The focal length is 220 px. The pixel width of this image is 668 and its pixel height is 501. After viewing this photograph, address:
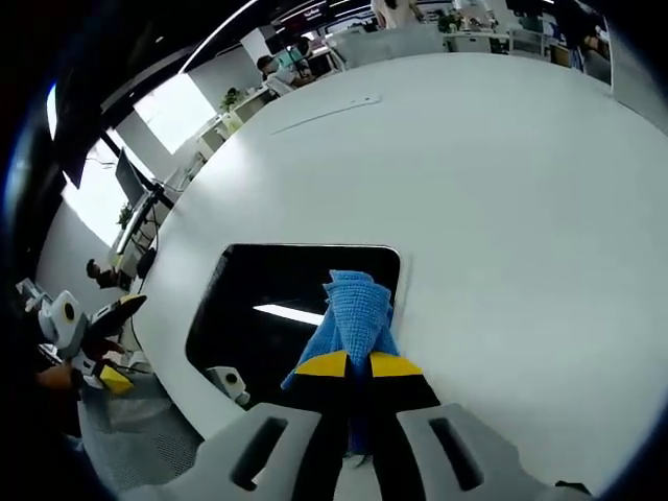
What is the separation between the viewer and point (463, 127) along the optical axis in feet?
0.719

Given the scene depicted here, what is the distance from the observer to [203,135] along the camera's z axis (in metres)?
3.206

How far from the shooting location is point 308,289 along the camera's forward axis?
6.76 inches

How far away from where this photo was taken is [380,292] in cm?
10.7

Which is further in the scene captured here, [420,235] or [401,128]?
[401,128]

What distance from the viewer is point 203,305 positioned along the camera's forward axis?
0.221 m

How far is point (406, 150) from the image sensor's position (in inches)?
9.02

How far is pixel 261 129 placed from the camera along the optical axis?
0.579 metres

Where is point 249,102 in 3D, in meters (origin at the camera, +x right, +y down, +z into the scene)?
(-1.706, -2.677, 2.950)

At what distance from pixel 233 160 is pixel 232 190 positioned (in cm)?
21.4

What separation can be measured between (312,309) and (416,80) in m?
0.540

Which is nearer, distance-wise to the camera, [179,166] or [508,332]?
[508,332]

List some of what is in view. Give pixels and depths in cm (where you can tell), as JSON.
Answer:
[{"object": "blue cleaning cloth", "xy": [355, 313], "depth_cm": 10.2}, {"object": "white table", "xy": [501, 167], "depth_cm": 16.5}, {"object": "dark rectangular mirror", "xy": [271, 287]}]

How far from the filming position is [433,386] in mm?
104

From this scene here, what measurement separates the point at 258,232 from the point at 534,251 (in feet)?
0.916

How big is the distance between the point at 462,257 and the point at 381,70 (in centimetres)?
76.0

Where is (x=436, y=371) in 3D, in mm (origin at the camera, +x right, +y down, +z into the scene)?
(54, 70, 108)

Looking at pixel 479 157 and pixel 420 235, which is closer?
pixel 420 235
